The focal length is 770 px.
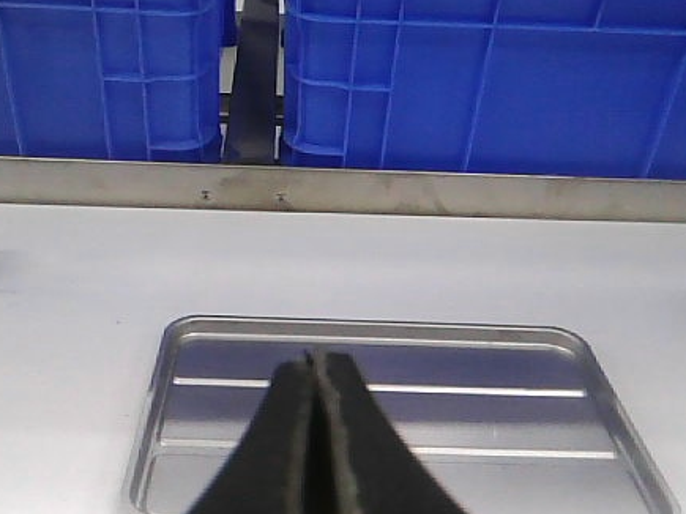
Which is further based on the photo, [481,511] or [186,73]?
[186,73]

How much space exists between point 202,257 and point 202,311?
6.4cm

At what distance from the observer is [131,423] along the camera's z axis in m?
0.380

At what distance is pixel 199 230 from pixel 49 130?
13.3cm

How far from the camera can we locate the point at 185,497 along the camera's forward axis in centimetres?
34.0

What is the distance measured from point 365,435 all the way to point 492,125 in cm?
50.7

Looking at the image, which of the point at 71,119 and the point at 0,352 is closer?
the point at 0,352

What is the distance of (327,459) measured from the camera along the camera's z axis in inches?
3.56

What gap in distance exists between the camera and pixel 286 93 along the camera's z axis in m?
0.576

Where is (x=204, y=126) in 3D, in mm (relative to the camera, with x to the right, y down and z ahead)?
(-103, -97, 569)

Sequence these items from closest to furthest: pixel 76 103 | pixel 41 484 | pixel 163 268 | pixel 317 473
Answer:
pixel 317 473 → pixel 41 484 → pixel 163 268 → pixel 76 103

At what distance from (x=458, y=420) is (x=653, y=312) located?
17.9 centimetres

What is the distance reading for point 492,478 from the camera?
367 millimetres

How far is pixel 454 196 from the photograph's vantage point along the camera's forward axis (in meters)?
0.596

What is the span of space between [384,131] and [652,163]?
8.07 inches

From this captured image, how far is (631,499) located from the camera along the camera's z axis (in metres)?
0.364

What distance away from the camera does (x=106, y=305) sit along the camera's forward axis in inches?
18.24

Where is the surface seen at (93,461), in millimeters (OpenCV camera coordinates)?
(-114, 93, 358)

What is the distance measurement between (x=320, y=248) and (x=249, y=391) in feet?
0.534

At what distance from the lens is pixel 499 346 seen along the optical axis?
1.495ft

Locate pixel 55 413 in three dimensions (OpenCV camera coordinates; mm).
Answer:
(-141, 77, 382)

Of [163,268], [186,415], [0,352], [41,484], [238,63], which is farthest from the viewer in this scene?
[238,63]

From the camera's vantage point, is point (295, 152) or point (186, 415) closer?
point (186, 415)
